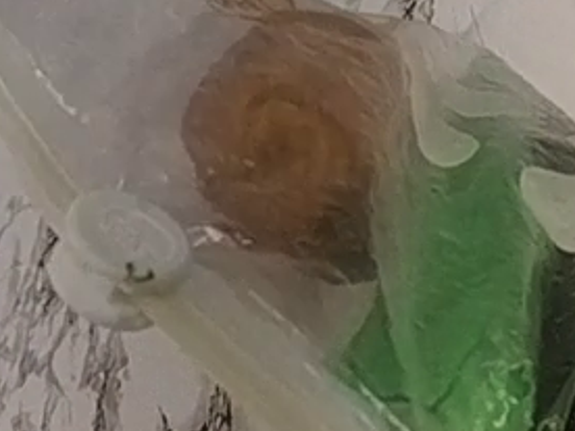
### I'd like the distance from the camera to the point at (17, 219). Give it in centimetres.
52

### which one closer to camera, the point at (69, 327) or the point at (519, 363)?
point at (519, 363)

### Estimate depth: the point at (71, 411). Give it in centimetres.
45

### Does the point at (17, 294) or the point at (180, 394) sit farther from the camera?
point at (17, 294)

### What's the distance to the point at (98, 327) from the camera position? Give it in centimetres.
45

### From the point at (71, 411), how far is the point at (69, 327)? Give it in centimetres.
6

